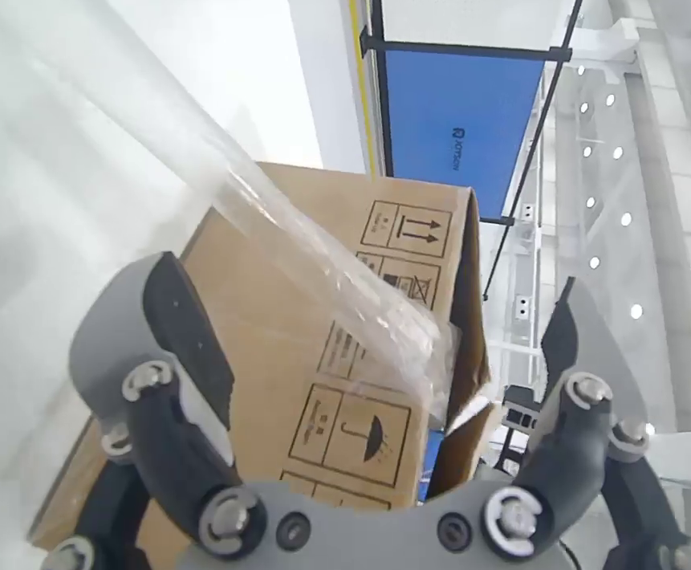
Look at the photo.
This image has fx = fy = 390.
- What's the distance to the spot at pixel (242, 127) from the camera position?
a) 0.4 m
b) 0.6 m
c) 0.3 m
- c
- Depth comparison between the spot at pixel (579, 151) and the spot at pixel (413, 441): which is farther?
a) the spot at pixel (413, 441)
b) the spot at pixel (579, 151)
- b
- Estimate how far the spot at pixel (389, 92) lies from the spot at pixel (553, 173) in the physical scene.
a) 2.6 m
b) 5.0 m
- b
